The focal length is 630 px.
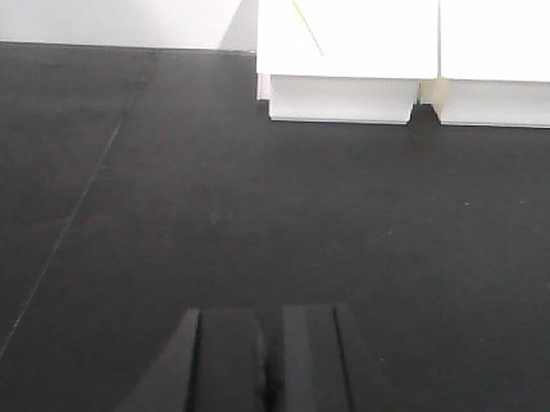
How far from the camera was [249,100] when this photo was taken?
2.022ft

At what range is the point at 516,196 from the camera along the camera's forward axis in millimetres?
473

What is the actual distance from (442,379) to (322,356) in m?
0.243

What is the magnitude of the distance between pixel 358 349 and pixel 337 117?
0.492 m

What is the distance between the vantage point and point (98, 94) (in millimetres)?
620

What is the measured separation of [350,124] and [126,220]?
23.9cm

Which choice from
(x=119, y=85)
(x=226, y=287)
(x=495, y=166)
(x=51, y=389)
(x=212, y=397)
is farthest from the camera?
(x=119, y=85)

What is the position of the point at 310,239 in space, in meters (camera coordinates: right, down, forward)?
(0.024, 0.022, 0.416)

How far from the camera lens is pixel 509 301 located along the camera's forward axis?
14.55 inches

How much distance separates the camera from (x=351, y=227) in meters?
0.429

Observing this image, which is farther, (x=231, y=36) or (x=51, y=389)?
(x=231, y=36)

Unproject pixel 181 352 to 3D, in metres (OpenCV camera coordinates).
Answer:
(-0.014, 0.023, 0.098)

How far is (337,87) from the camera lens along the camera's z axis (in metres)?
0.556

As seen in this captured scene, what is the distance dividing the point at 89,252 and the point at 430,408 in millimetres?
221

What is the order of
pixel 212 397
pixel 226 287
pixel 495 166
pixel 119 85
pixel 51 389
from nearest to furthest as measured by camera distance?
pixel 212 397, pixel 51 389, pixel 226 287, pixel 495 166, pixel 119 85

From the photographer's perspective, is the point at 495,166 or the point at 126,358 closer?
the point at 126,358

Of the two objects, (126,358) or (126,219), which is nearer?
(126,358)

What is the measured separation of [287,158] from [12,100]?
0.282 m

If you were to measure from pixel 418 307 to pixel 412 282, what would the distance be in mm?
23

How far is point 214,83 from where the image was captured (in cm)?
65.1

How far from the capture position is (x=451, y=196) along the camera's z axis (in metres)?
0.470

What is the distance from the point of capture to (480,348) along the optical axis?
33.6 centimetres

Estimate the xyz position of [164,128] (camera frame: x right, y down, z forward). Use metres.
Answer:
(-0.097, -0.069, 0.557)
